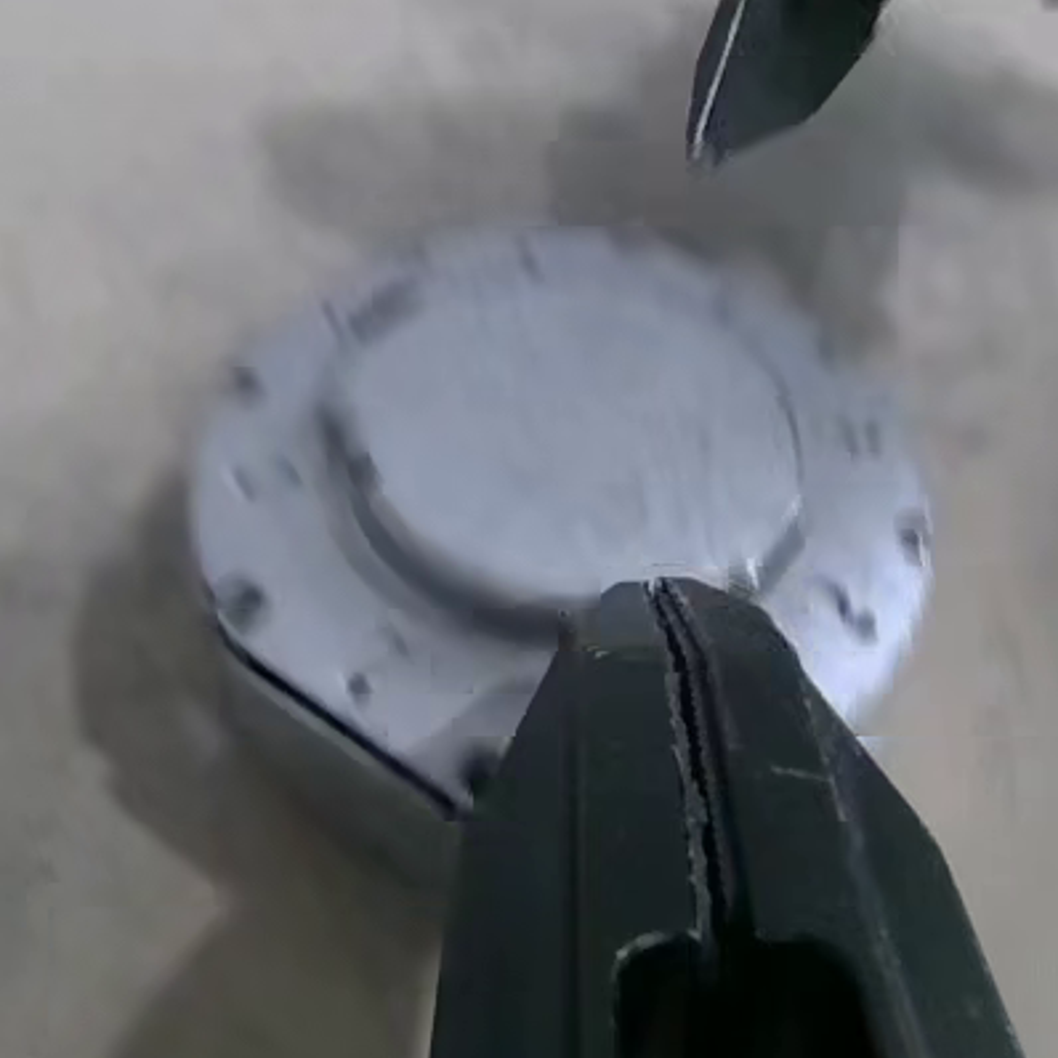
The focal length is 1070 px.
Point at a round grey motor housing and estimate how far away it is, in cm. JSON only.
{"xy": [538, 418], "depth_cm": 12.3}
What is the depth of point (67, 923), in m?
0.125
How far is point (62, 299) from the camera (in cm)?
19.3
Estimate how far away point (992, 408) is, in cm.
19.9
